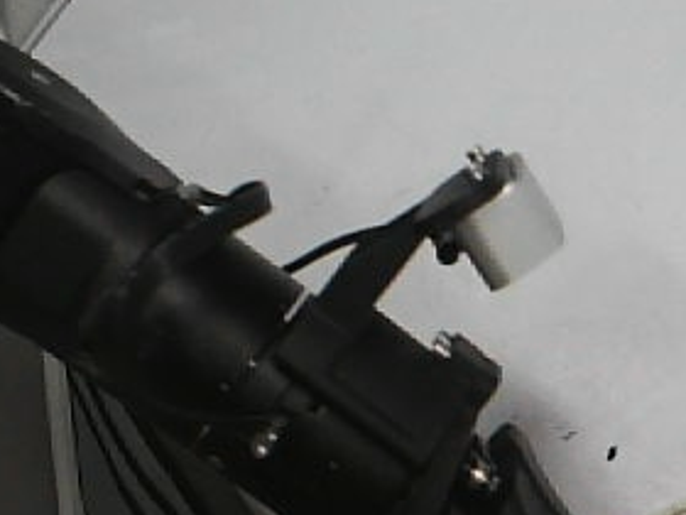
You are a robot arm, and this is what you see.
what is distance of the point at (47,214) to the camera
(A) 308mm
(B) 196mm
A
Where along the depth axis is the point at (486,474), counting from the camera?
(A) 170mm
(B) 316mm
B
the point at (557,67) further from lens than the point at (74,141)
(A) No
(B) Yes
B
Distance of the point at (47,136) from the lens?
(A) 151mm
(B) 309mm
B
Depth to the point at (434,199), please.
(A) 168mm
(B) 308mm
B
